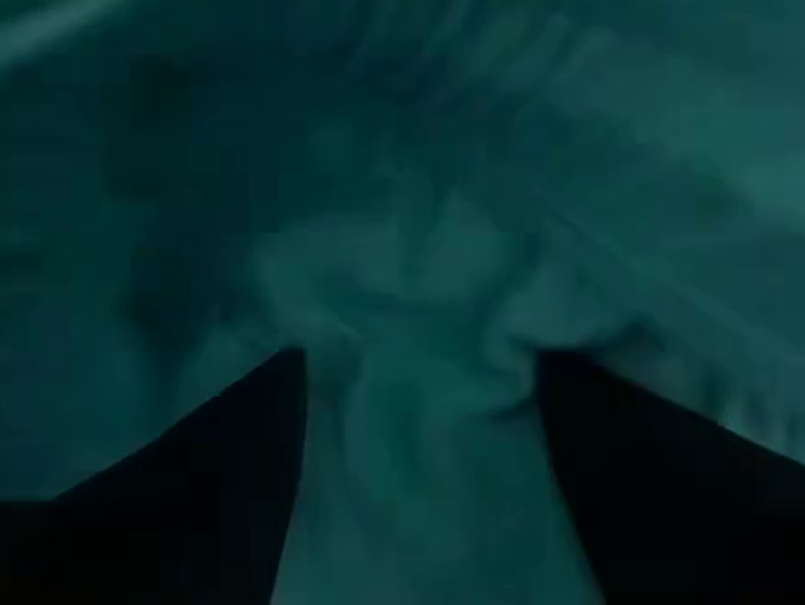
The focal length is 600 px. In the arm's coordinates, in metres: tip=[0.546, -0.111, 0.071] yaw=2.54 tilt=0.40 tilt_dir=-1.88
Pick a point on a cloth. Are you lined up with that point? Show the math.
Cloth: at (413, 337)
Spot straight below the gripper: (431, 369)
Gap right in the picture: about -0.004 m
Gap up in the picture: about 0.007 m
Picture right, in the arm's axes = (cos(yaw), sin(yaw)) = (cos(2.54), sin(2.54)) = (-0.824, 0.566)
Picture up, in the arm's axes = (-sin(yaw), cos(yaw)) = (-0.566, -0.824)
Move = gap right * picture right + gap up * picture up = -0.004 * (-0.824, 0.566) + 0.007 * (-0.566, -0.824) = (-0.001, -0.008) m
Target = tip + move = (0.546, -0.111) + (-0.001, -0.008) = (0.545, -0.119) m
Length of the move = sqrt((-0.001)^2 + (-0.008)^2) = 0.008 m
Lined up (within 0.02 m)? 0.008 < 0.02, so yes
